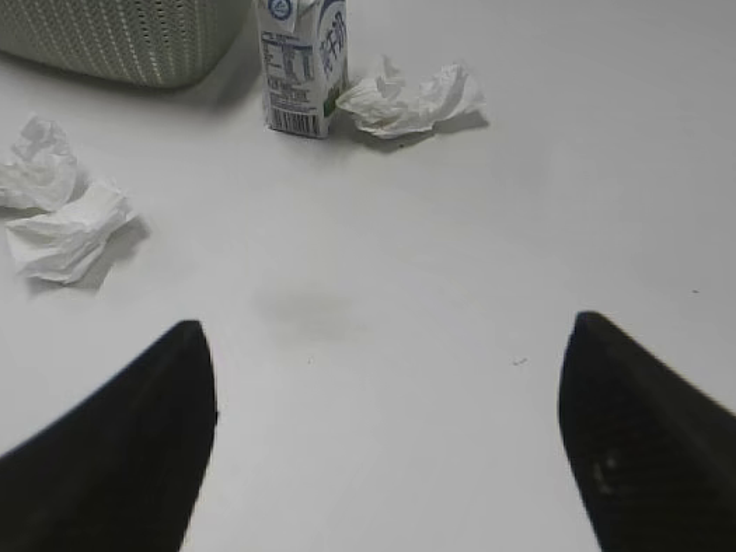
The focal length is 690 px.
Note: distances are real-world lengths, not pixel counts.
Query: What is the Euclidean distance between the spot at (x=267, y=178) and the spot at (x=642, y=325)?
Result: ~0.240 m
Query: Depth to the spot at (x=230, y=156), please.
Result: 0.444 m.
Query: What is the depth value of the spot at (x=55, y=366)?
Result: About 0.359 m from the camera.
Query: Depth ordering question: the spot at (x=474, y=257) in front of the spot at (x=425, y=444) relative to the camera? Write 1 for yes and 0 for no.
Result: 0
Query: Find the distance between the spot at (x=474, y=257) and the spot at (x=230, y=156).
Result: The distance is about 0.170 m.
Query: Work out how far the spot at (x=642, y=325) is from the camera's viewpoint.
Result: Close to 0.381 m.
